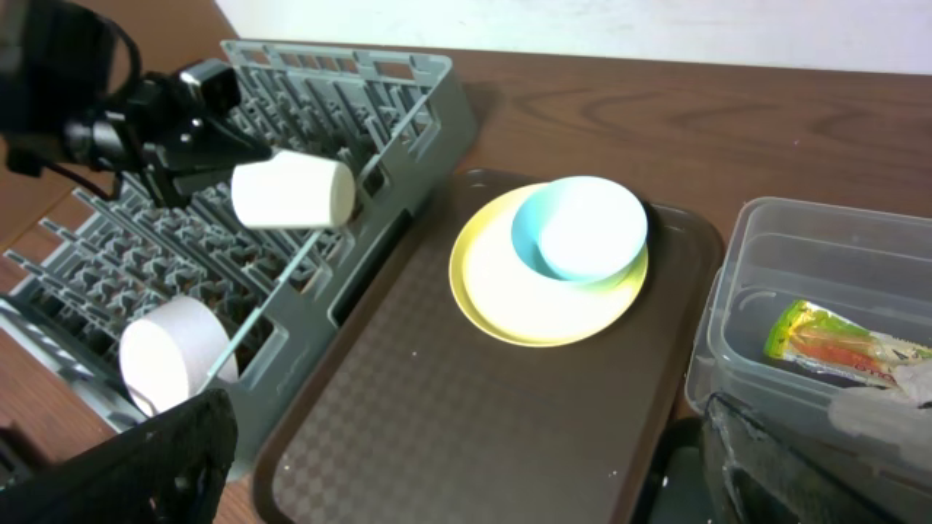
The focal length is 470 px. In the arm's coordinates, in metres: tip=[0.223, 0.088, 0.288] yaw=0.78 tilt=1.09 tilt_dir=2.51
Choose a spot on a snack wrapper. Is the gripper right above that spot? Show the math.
Snack wrapper: at (817, 339)
Spot straight below the gripper: below the picture
Error right in the picture ≈ 0.182 m
Error up in the picture ≈ 0.126 m
Picture right, in the arm's axes = (cos(yaw), sin(yaw)) = (cos(0.78), sin(0.78)) = (0.711, 0.703)
Picture up, in the arm's axes = (-sin(yaw), cos(yaw)) = (-0.703, 0.711)
Move = error right * picture right + error up * picture up = 0.182 * (0.711, 0.703) + 0.126 * (-0.703, 0.711) = (0.041, 0.218) m
Goal = tip + move = (0.223, 0.088) + (0.041, 0.218) = (0.264, 0.306) m
Length of the move = sqrt(0.041^2 + 0.218^2) = 0.222 m
Lined up (within 0.02 m)? 0.222 >= 0.02, so no
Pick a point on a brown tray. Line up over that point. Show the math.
Brown tray: at (447, 427)
Spot straight below the gripper: below the picture
Error right in the picture ≈ -0.102 m
Error up in the picture ≈ 0.096 m
Picture right, in the arm's axes = (cos(yaw), sin(yaw)) = (cos(0.78), sin(0.78)) = (0.711, 0.703)
Picture up, in the arm's axes = (-sin(yaw), cos(yaw)) = (-0.703, 0.711)
Move = error right * picture right + error up * picture up = -0.102 * (0.711, 0.703) + 0.096 * (-0.703, 0.711) = (-0.140, -0.003) m
Goal = tip + move = (0.223, 0.088) + (-0.140, -0.003) = (0.083, 0.085) m
Length of the move = sqrt((-0.140)^2 + (-0.003)^2) = 0.140 m
Lined up to begin with (within 0.02 m)? 0.140 >= 0.02, so no
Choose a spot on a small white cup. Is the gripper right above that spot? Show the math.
Small white cup: at (176, 341)
Spot straight below the gripper: below the picture
Error right in the picture ≈ -0.307 m
Error up in the picture ≈ 0.152 m
Picture right, in the arm's axes = (cos(yaw), sin(yaw)) = (cos(0.78), sin(0.78)) = (0.711, 0.703)
Picture up, in the arm's axes = (-sin(yaw), cos(yaw)) = (-0.703, 0.711)
Move = error right * picture right + error up * picture up = -0.307 * (0.711, 0.703) + 0.152 * (-0.703, 0.711) = (-0.325, -0.108) m
Goal = tip + move = (0.223, 0.088) + (-0.325, -0.108) = (-0.102, -0.020) m
Length of the move = sqrt((-0.325)^2 + (-0.108)^2) = 0.342 m
Lined up (within 0.02 m)? 0.342 >= 0.02, so no
